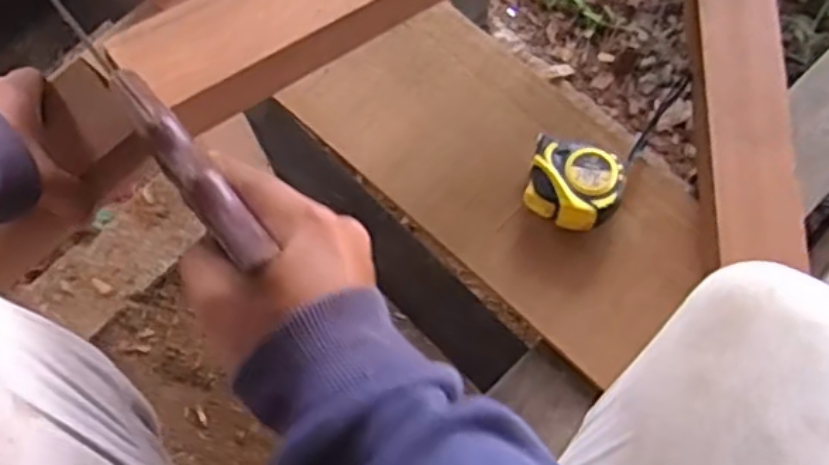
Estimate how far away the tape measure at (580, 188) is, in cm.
71.9
